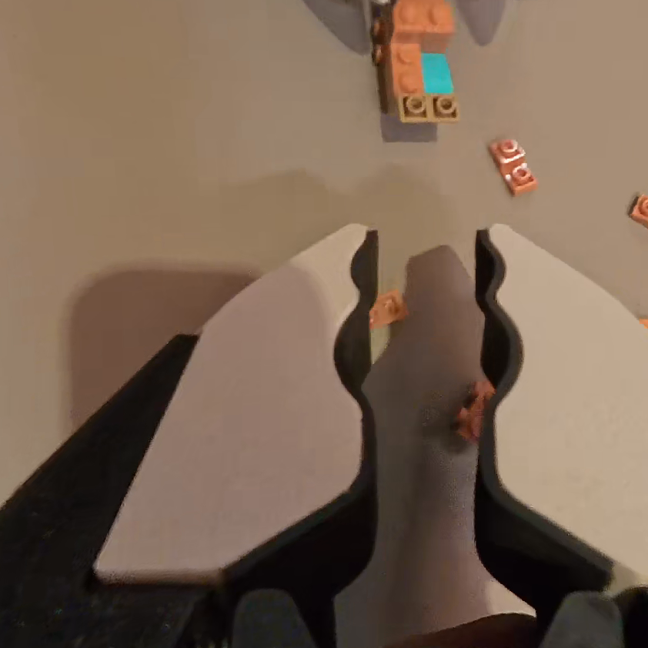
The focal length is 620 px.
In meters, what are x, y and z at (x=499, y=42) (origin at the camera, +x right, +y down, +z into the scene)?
(0.056, -0.088, 0.181)

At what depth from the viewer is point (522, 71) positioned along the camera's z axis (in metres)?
0.180

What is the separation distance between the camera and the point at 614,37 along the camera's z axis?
184 millimetres

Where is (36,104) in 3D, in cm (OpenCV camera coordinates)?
(-7.0, -5.6, 16.8)

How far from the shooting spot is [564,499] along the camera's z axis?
0.069 m

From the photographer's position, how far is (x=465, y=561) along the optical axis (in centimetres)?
15.5

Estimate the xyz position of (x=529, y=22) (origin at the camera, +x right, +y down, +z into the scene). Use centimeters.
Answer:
(6.6, -9.6, 18.2)

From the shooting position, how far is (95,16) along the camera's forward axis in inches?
6.81

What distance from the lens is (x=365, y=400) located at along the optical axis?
15.5 centimetres

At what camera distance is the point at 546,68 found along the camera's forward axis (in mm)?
180

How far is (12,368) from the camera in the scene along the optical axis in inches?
6.17

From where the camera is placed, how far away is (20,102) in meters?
0.167
